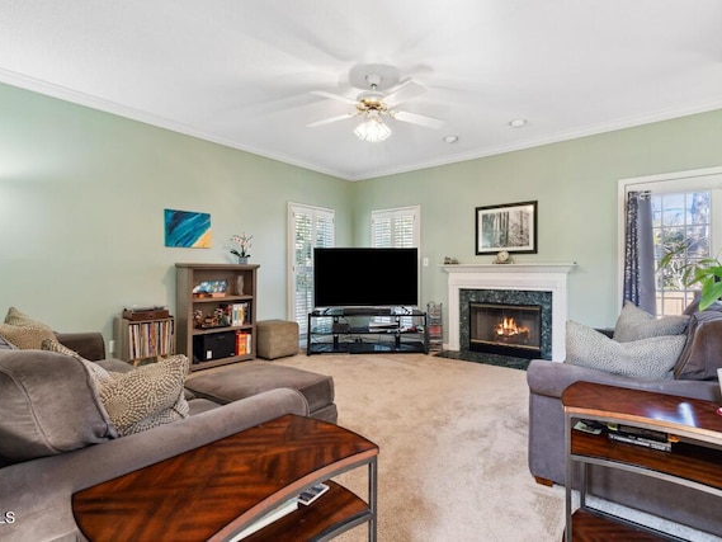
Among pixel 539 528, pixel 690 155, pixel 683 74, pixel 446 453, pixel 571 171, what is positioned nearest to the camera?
pixel 539 528

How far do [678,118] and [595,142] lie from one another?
28.4 inches

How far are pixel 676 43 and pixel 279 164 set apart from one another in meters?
4.39

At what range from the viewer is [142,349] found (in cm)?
378

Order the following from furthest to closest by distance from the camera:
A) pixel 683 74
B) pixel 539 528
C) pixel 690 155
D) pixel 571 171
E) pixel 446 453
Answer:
pixel 571 171, pixel 690 155, pixel 683 74, pixel 446 453, pixel 539 528

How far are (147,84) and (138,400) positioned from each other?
10.4 ft

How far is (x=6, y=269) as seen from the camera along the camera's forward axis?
3.26 m

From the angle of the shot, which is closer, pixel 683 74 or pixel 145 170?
pixel 683 74

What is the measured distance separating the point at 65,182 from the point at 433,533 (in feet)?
13.4

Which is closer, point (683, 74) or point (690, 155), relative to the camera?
point (683, 74)

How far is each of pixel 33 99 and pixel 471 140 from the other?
4358 millimetres

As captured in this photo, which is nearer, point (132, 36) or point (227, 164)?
point (132, 36)

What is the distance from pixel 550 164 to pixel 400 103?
210 centimetres

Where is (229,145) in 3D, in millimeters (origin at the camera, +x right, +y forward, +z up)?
(-1636, 4730, 1569)

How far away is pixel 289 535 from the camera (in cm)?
105

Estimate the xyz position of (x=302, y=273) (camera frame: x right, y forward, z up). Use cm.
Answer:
(-86, 559, -4)

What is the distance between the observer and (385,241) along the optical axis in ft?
19.7

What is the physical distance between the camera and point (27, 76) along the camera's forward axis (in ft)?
10.6

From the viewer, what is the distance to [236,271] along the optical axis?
15.8 feet

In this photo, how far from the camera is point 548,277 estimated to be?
432 centimetres

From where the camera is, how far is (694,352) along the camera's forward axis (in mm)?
1554

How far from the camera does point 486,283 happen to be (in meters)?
4.79

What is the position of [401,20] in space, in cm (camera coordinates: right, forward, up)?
(26, 238, 160)
